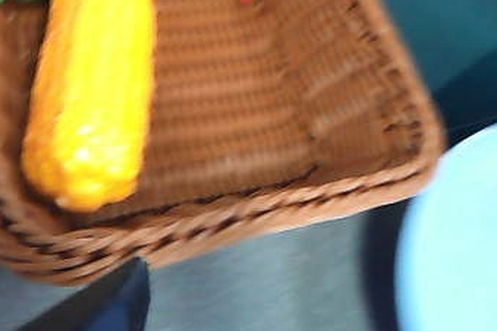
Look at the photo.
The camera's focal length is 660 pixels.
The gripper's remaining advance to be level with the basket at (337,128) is 21.1cm.
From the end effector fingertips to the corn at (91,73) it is 17.9cm.
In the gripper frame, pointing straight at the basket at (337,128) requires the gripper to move down.
